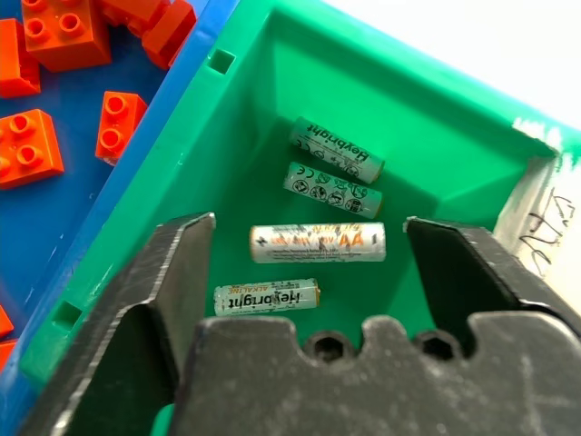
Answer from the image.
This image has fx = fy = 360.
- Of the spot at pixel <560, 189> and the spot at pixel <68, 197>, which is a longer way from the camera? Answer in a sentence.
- It would be the spot at pixel <68, 197>.
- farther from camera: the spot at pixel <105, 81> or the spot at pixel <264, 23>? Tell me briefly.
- The spot at pixel <105, 81>, by depth.
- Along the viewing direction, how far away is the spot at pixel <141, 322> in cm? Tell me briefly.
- 6.0 centimeters or so.
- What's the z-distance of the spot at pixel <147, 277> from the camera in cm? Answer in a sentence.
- That's 6.3 centimeters.
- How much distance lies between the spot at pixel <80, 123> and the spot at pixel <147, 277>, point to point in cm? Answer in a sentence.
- I'd say 14.8 centimeters.
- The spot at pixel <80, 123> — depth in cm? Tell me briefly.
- Approximately 17.6 centimeters.
